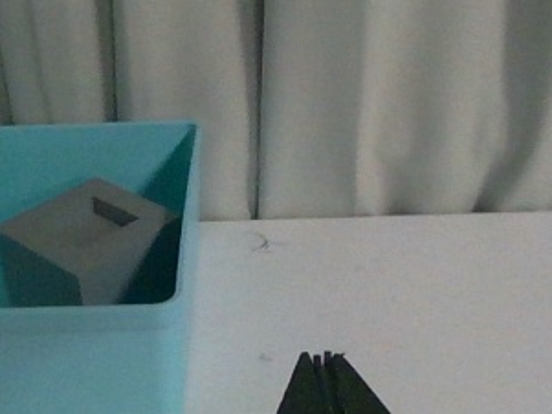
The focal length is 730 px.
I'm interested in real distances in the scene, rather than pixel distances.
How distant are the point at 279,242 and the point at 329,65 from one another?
152 millimetres

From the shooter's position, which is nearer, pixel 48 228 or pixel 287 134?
pixel 48 228

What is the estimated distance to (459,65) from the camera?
0.57 meters

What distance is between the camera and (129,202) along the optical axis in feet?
1.63

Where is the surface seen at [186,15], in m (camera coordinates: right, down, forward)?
(-0.067, -0.141, 0.535)

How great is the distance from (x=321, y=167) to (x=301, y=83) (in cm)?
8.2

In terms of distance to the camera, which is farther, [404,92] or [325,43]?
[404,92]

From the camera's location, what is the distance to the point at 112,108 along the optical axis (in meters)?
0.58

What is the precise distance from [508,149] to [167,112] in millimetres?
288

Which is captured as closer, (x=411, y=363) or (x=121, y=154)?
(x=411, y=363)

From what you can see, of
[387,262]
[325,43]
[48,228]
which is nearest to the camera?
[48,228]

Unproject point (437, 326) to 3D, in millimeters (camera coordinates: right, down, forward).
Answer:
(112, 84, 519)

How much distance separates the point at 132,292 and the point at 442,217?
0.983ft

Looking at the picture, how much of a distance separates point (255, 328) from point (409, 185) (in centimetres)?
20.7

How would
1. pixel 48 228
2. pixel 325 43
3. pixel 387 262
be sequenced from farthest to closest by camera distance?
pixel 387 262, pixel 325 43, pixel 48 228

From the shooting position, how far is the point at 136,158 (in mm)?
578

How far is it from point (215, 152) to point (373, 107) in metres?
0.13

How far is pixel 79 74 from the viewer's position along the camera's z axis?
55.2 cm

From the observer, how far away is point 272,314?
1.738ft

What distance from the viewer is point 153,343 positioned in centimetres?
38.4

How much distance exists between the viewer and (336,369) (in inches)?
3.73

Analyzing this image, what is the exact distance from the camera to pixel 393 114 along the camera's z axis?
0.60m

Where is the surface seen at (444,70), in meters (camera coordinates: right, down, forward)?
(0.130, -0.106, 0.573)
